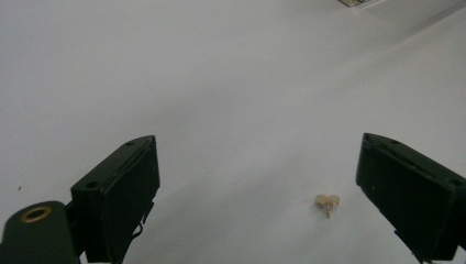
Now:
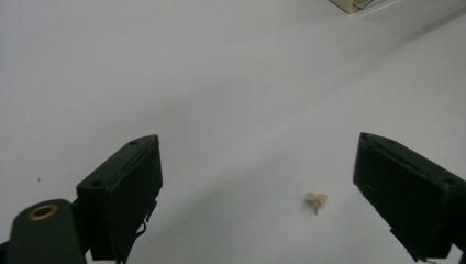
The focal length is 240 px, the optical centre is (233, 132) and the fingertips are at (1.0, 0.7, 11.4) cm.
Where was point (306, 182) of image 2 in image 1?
[316, 184]
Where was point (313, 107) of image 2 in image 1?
[318, 105]
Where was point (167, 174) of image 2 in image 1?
[165, 175]
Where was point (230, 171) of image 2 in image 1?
[232, 172]
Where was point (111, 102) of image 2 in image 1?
[106, 102]
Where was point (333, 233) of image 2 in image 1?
[348, 238]
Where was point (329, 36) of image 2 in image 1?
[331, 30]
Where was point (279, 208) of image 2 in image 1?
[288, 212]
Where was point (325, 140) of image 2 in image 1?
[333, 139]
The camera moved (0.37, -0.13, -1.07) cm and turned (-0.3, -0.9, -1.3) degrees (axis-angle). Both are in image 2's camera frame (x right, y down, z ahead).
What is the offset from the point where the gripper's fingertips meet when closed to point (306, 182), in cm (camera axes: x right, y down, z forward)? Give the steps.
In image 1: (316, 184)
Lens distortion: small
Without the rotation = (316, 184) rotated by (0.3, 0.9, 1.3) degrees = (319, 185)
Disparity in x = 319 - 306 = 13 px
Pixels from centre = 319 - 233 = 86 px
Depth = (focal length · move right - pixels from centre · move ahead) / disparity = (240 · 0.37 - 86 · (-1.07)) / 13 = (88.8 - (-92.02)) / 13 = 180.82 / 13 = 13.9 cm
Right of the camera = (x - centre x) · depth / focal length = (306 - 233) · 13.9 / 240 = 4.2 cm
Down from the camera = (y - centre y) · depth / focal length = (182 - 132) · 13.9 / 240 = 2.9 cm
Offset = (right, down, depth) - fingertips = (4.2, 2.9, 13.9) - (1.0, 0.7, 11.4) = (3.2, 2.2, 2.5) cm
Would closing now pinch that exact spot? no
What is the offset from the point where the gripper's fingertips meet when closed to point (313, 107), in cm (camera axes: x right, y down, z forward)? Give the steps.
In image 1: (318, 105)
Lens distortion: small
Without the rotation = (318, 105) rotated by (0.3, 0.9, 1.3) degrees = (323, 106)
Disparity in x = 323 - 313 = 10 px
Pixels from centre = 323 - 233 = 90 px
Depth = (focal length · move right - pixels from centre · move ahead) / disparity = (240 · 0.37 - 90 · (-1.07)) / 10 = (88.8 - (-96.3)) / 10 = 185.1 / 10 = 18.5 cm
Right of the camera = (x - centre x) · depth / focal length = (313 - 233) · 18.5 / 240 = 6.2 cm
Down from the camera = (y - centre y) · depth / focal length = (107 - 132) · 18.5 / 240 = -1.9 cm
Offset = (right, down, depth) - fingertips = (6.2, -1.9, 18.5) - (1.0, 0.7, 11.4) = (5.2, -2.6, 7.1) cm
Would closing now pinch that exact spot? no
